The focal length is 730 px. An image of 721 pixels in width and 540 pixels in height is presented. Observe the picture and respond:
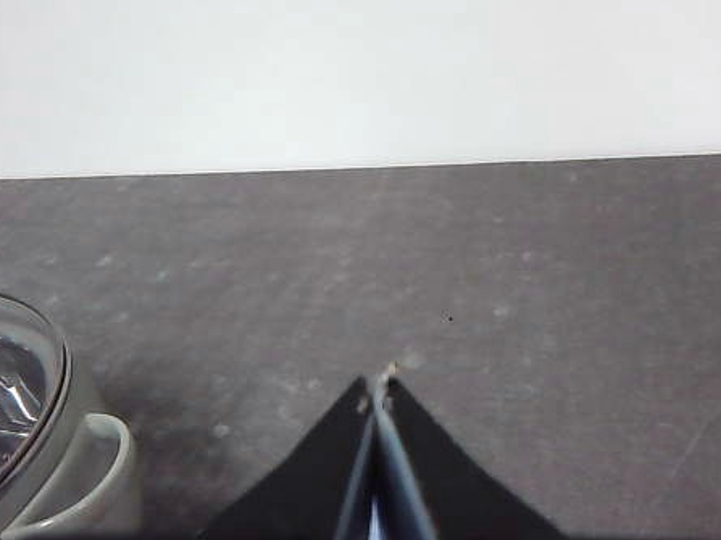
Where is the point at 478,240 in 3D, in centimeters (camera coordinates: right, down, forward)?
(10.8, -2.7, 66.6)

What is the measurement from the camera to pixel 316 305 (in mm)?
619

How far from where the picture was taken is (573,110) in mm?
757

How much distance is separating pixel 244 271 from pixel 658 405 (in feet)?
1.246

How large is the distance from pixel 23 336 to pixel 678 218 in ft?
1.748

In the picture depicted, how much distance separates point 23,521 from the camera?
311 mm

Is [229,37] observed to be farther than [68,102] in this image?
No

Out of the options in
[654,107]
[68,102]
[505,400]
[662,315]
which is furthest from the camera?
[68,102]

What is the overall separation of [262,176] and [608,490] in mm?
566

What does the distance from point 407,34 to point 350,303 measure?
312 millimetres

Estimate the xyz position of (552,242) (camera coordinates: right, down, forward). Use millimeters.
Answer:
(172, -25, 646)

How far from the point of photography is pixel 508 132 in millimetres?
786

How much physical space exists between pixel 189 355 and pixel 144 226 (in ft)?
0.834

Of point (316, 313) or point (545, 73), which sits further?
point (545, 73)

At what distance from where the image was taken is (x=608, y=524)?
402 millimetres

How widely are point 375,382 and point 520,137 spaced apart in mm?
383

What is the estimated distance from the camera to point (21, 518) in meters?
0.312

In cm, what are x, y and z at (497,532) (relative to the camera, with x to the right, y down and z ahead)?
(1.5, 2.9, 7.9)

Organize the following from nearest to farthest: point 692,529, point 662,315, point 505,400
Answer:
point 692,529
point 505,400
point 662,315

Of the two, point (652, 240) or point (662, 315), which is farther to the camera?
point (652, 240)

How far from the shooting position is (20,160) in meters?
0.952

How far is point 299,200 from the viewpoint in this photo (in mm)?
793

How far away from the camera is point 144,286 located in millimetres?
686
